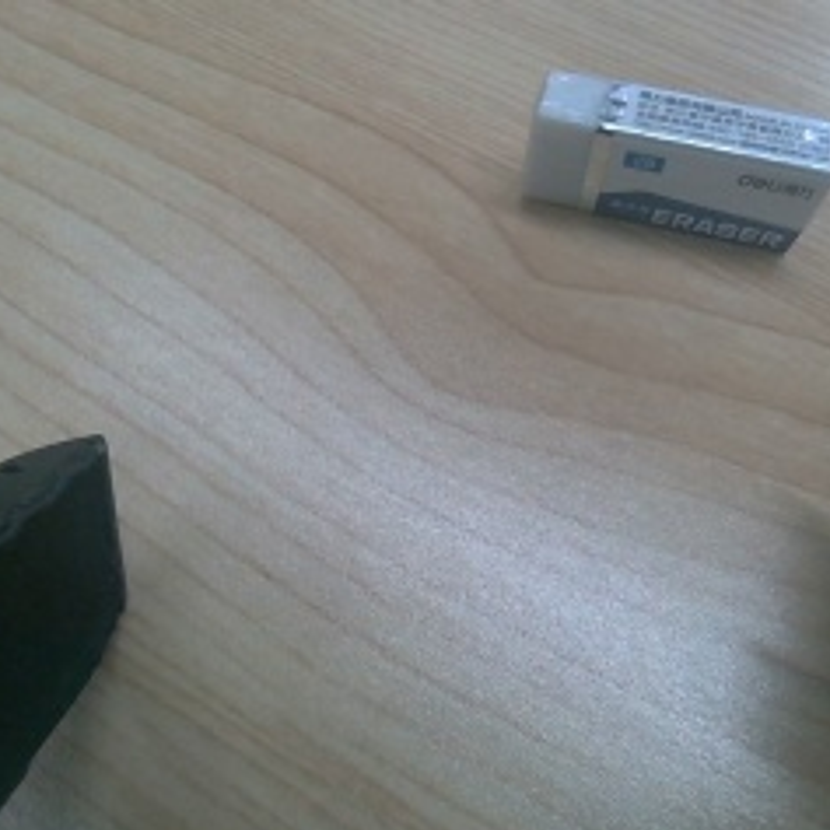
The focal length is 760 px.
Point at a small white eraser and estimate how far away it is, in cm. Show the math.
Position in the image: (677, 166)
Edge pixels: (530, 133), (828, 193)
Size in pixels = √((828 − 530)² + (193 − 133)²) = 304 px
True size ≈ 4.3 cm
Depth = focal length × true size / size in pixels = 760 × 4.3 / 304 = 10.8 cm
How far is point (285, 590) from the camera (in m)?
0.097
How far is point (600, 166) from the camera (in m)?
0.114
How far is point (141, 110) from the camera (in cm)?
13.5
